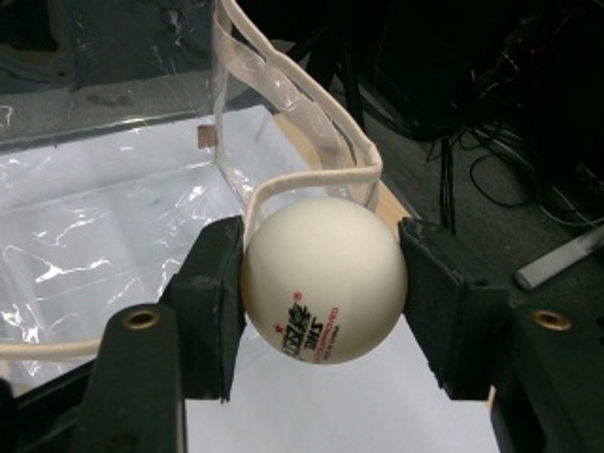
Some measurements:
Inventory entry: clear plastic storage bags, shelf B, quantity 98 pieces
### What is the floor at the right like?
Dark grey, with cables on it

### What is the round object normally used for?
It is hit back and forth with paddles in table tennis.

### Along the viewing direction, how far away is the spot at (x=444, y=414)? Roughly is fine. Write numbers in words.
Thirty-five centimetres

### The spot at (x=435, y=131) is how far from the camera? Roughly is fine. Write numbers in words.
One hundred sixty centimetres

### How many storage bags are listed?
98 pieces

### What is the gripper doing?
Holding a ball between its jaws

### Which is nearer to the camera, would you say: the ball @ (x=323, y=280) or the spot at (x=246, y=365)?
The ball @ (x=323, y=280)

